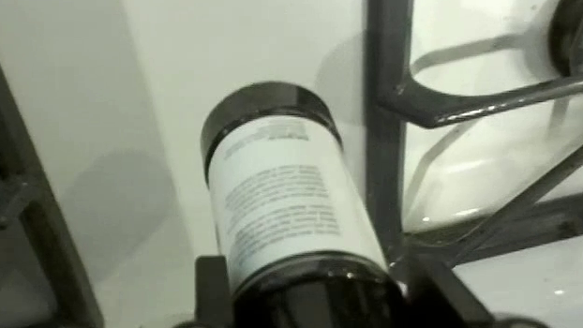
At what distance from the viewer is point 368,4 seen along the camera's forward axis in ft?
0.882

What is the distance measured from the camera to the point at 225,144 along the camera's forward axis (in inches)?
8.09

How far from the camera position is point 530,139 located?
357 mm

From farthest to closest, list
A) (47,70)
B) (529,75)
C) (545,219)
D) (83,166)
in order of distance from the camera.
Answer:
(545,219) > (529,75) > (83,166) > (47,70)

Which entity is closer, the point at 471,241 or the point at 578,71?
the point at 578,71

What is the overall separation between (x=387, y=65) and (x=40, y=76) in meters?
0.132

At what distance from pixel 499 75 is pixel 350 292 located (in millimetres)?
212

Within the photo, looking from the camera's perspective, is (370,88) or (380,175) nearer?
(370,88)

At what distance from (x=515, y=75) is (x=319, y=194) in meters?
0.190

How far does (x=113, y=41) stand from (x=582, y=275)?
309 mm

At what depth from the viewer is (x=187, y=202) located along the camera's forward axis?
308 mm

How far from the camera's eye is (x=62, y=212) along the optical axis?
292 millimetres

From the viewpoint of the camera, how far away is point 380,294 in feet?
0.509

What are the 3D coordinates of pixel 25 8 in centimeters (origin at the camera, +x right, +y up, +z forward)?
(-9.3, 5.4, 23.4)

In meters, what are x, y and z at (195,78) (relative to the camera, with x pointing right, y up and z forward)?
(-0.038, 0.034, 0.271)

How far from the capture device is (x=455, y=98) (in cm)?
27.5

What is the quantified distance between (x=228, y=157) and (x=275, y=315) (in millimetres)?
65

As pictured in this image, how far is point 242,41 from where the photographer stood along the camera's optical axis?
0.876 feet

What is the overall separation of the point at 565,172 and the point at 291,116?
16.8 centimetres

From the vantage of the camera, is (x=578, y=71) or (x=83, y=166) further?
(x=578, y=71)

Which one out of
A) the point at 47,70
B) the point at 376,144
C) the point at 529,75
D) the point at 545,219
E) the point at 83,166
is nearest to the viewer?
the point at 47,70

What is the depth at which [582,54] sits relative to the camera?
310 millimetres

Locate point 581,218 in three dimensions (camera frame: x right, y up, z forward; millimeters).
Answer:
(145, -29, 372)
